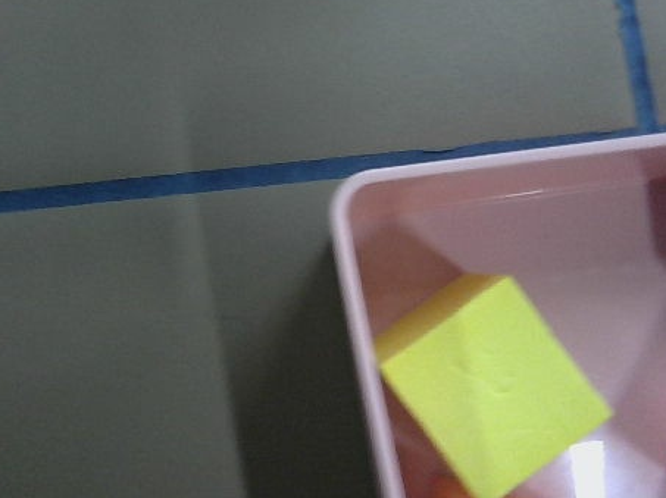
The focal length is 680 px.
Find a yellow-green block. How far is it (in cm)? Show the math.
Location: (472, 362)
Edge pixels: (423, 429), (552, 333)
Size in the image = sqrt((552 - 423)^2 + (429 - 333)^2) = 161 px
True size ≈ 6.2 cm
Distance = focal length * true size / size in the image = 680 * 6.2 / 161 = 26.2 cm
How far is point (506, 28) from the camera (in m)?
0.325
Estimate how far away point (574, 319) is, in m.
0.317
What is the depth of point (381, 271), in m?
0.318
